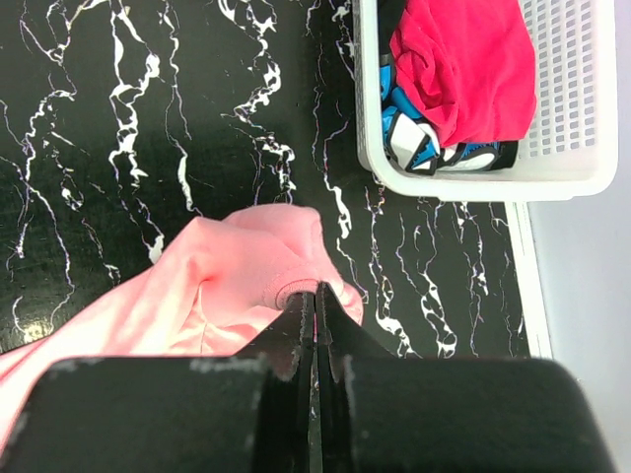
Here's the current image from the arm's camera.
viewer distance to the surface at 385,390 ... 3.3 centimeters
depth reading for the surface at 153,70 ... 33.3 centimeters
the surface at 520,242 vs the surface at 183,50 depth delta ... 12.5 centimeters
the surface at 61,148 depth value ... 31.1 centimeters
